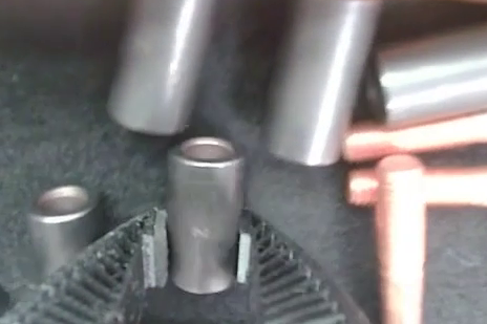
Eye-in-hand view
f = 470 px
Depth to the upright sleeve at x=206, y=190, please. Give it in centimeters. 11.0 cm
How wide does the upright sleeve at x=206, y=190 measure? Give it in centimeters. 1.8 cm
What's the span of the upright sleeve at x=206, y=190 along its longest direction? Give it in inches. 1.6 in
